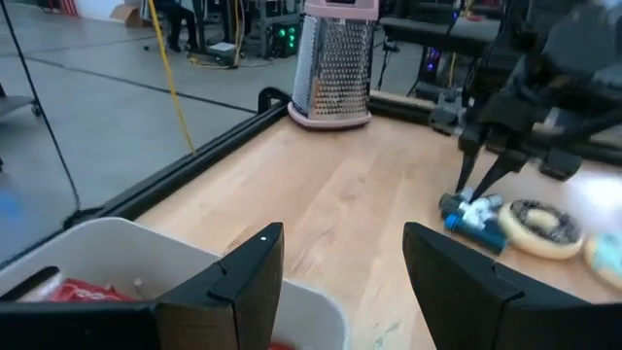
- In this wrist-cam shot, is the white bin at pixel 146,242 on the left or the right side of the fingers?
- Left.
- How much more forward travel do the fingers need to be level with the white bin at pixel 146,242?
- Approximately 9.7 cm.
